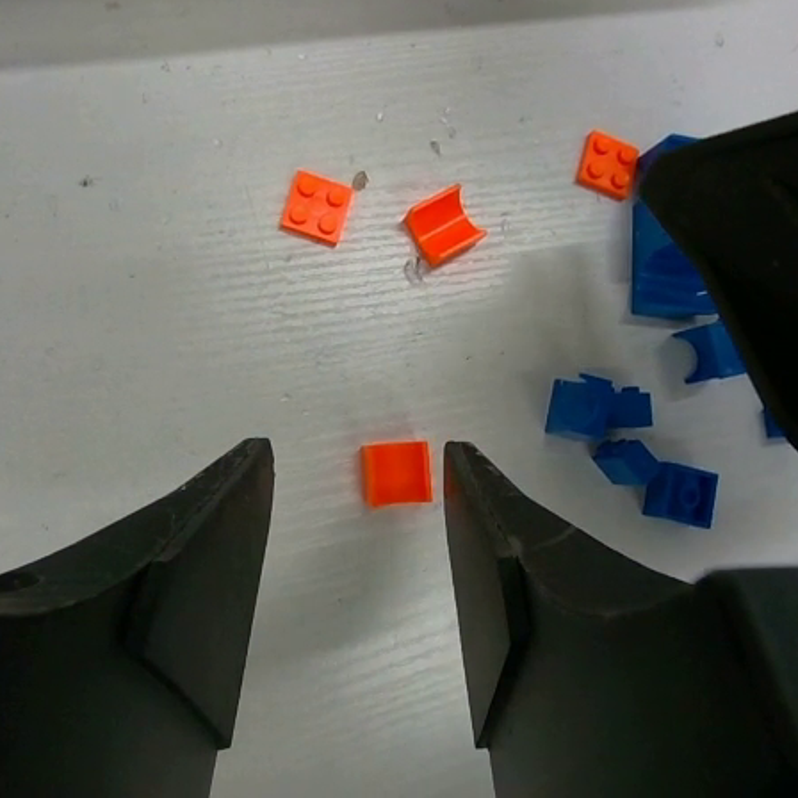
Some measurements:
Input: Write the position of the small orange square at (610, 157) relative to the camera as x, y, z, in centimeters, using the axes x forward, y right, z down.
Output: [20.6, 6.4, -6.6]
